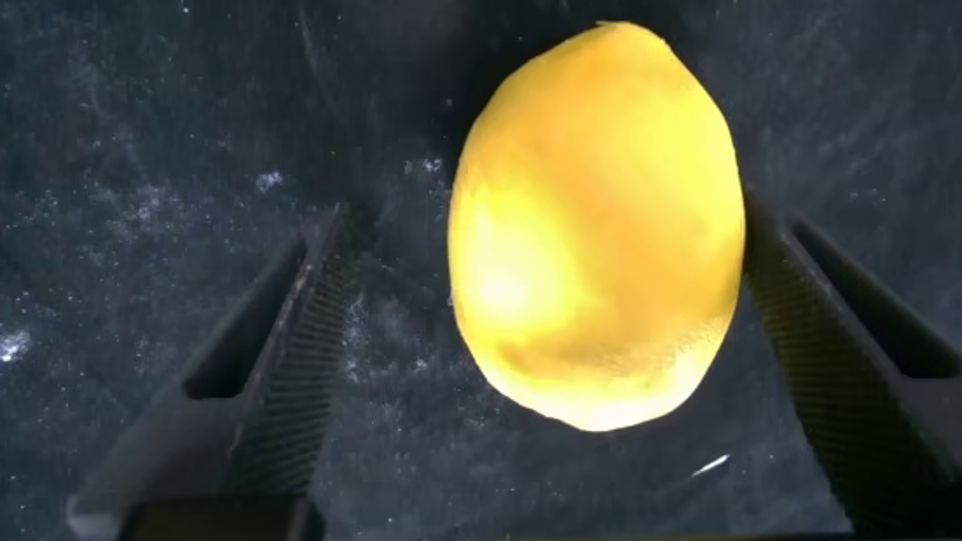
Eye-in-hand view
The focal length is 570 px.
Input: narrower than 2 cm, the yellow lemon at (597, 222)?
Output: Nope
